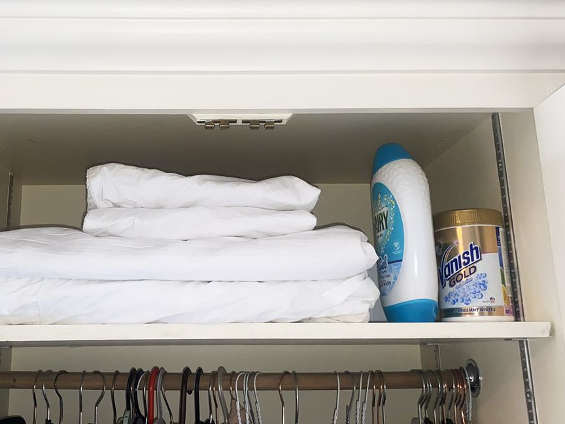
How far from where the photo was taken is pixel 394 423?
1082 millimetres

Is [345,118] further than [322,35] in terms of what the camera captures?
Yes

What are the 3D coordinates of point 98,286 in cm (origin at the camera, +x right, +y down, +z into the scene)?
(-22, 9, 68)

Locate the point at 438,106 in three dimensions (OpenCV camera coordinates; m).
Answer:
(0.19, -0.13, 0.71)

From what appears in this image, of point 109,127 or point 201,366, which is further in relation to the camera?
point 201,366

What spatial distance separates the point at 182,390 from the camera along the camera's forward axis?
78 cm

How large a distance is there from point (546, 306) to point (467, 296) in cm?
9

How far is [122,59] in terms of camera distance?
0.67 m

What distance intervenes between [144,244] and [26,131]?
291 millimetres

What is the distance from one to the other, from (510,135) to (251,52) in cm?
38

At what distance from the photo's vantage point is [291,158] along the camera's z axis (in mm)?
994

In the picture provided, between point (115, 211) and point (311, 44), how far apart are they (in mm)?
328

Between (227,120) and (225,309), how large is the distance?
23cm

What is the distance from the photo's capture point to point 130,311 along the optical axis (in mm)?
681

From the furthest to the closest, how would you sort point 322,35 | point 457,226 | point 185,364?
point 185,364 > point 457,226 > point 322,35

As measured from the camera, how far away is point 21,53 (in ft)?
2.16

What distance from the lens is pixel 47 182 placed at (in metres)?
1.11

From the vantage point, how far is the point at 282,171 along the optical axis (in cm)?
107

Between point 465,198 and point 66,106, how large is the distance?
0.63m

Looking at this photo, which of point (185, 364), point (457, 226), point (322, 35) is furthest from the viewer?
point (185, 364)

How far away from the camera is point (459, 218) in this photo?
0.81 meters

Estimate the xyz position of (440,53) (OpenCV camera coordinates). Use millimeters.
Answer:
(188, -189, 704)
